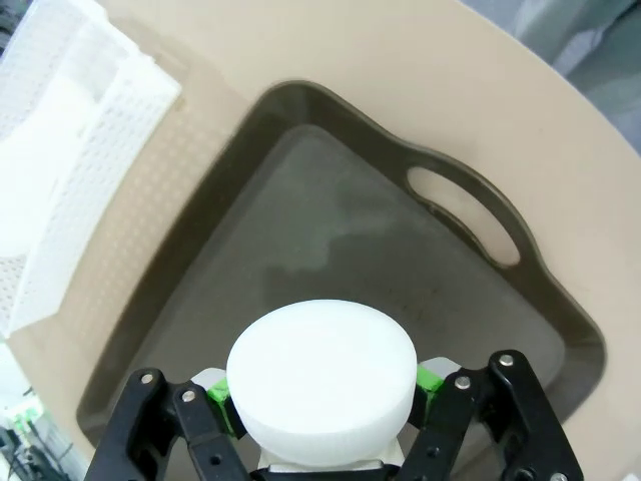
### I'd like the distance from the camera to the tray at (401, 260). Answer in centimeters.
About 23.2 cm from the camera.

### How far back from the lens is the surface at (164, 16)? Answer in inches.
I'd estimate 10.4 in.

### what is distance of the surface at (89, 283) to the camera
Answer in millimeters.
The depth is 301 mm.

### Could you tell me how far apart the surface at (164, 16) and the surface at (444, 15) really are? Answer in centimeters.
Best guess: 24.3 cm.

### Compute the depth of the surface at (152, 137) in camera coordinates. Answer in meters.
Estimated at 0.270 m.

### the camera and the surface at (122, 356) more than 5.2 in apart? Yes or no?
Yes.

